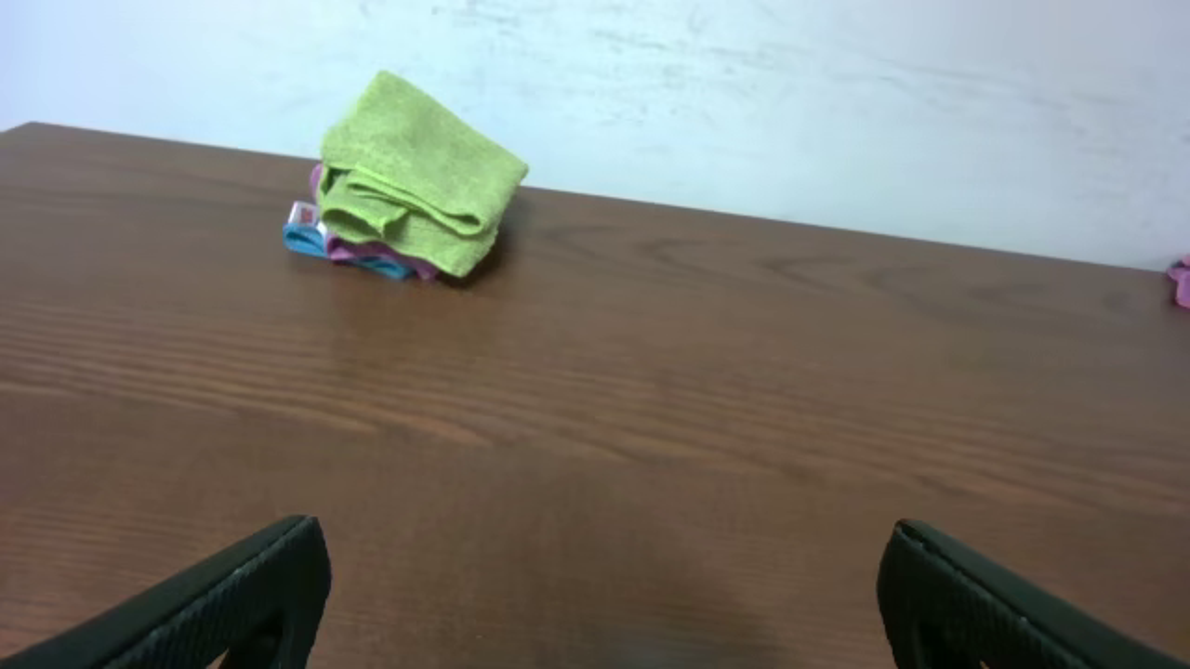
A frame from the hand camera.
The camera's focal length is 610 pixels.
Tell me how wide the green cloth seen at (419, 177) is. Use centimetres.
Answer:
Approx. 13.4 centimetres.
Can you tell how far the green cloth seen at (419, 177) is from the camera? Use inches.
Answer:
Approx. 16.2 inches.
